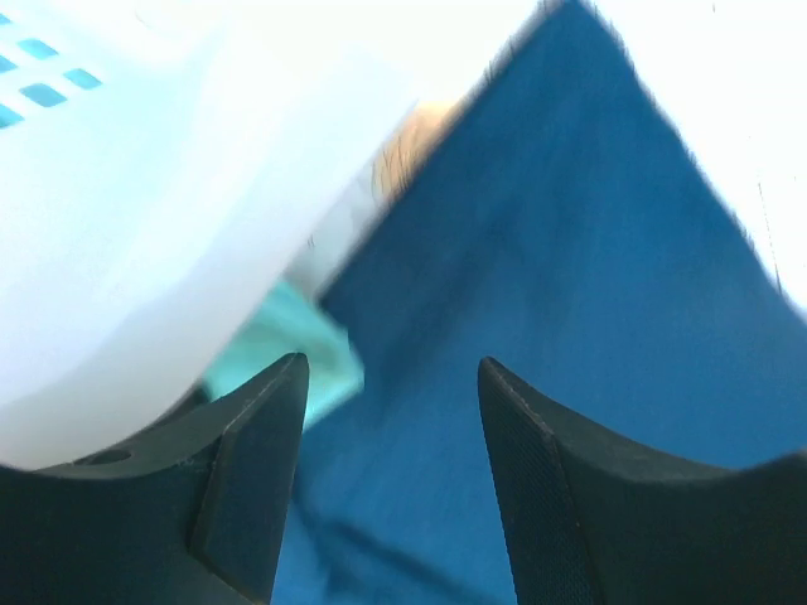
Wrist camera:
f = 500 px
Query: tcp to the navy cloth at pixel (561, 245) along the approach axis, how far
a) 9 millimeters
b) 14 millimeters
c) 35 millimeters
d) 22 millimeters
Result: c
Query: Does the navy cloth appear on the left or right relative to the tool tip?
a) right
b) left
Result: a
